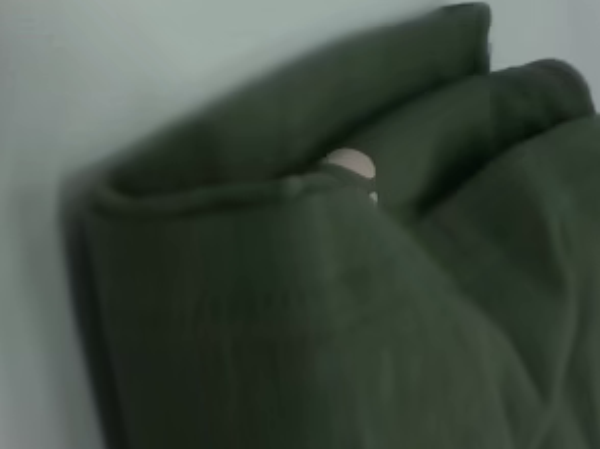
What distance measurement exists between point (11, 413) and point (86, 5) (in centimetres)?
6.4

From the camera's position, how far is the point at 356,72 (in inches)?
11.19

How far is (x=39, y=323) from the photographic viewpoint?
0.17 meters

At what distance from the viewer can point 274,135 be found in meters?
0.24

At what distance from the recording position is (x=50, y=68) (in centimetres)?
17.5

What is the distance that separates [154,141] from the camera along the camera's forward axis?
0.20 m

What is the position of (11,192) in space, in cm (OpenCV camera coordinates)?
(-3.9, -0.4, 16.4)

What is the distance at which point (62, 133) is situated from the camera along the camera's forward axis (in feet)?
0.58

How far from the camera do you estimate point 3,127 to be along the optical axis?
0.535 feet

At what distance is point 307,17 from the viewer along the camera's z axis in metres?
0.27

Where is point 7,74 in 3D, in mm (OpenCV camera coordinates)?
(-40, -20, 165)

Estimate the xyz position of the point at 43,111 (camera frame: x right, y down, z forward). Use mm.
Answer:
(-36, -16, 173)

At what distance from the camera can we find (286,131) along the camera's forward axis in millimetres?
246

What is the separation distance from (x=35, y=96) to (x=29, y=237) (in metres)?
0.02
